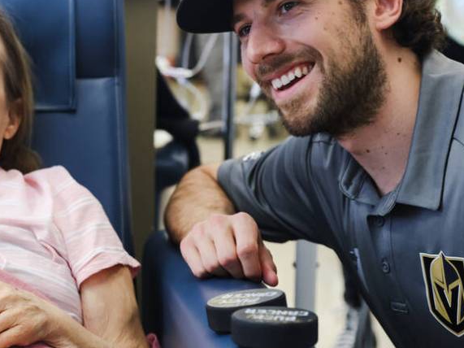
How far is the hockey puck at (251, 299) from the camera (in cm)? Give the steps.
Opposite edges: (208, 326), (281, 290)
True size ≈ 10.3 cm
Size in pixels = sqrt((281 - 208)^2 + (326 - 290)^2) = 81 px
Focal length ≈ 910 px
Depth = focal length * true size / size in pixels = 910 * 10.3 / 81 = 115.7 cm
